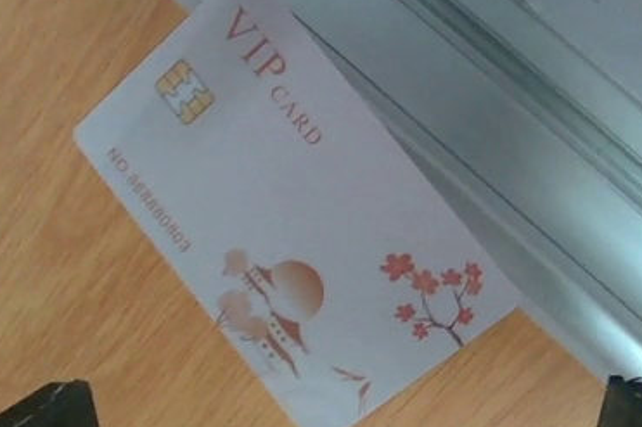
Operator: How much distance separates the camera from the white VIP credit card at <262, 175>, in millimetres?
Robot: About 138 mm.
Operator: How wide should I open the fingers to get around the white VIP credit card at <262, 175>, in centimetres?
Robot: Probably around 5.3 cm.
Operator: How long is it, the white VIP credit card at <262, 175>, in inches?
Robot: About 3.4 in, I think.
